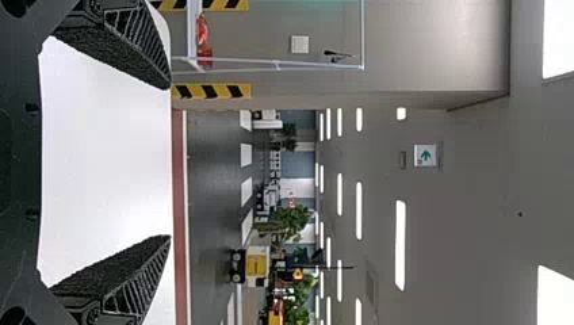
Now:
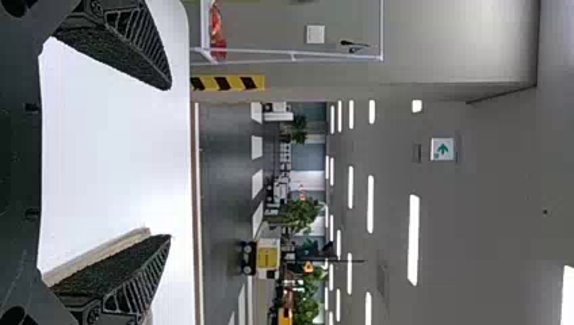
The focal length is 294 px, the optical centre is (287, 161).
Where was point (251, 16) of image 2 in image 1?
[237, 27]
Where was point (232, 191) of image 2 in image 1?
[221, 199]
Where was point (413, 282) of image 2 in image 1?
[401, 287]
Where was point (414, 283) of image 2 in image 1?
[402, 288]
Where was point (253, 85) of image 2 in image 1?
[240, 94]
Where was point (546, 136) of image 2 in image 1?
[519, 142]
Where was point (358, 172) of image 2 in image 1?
[346, 179]
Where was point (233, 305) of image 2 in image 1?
[222, 315]
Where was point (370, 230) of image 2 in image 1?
[359, 237]
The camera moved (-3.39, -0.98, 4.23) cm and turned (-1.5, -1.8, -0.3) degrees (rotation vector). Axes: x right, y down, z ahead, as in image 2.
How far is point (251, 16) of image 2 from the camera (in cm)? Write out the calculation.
Same point in image 1: (237, 27)
Lens distortion: small
Without the rotation = (237, 27) rotated by (1.5, 1.8, 0.3) degrees = (247, 18)
Shift in x = 247 - 251 = -4 px, too small to triangulate
Estimated depth ~ 207.4 cm
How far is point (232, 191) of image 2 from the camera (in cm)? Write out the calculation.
Same point in image 1: (221, 199)
Lens distortion: small
Without the rotation = (221, 199) rotated by (1.5, 1.8, 0.3) degrees = (231, 191)
Shift in x = 231 - 232 = -1 px, too small to triangulate
Estimated depth ~ 478.7 cm
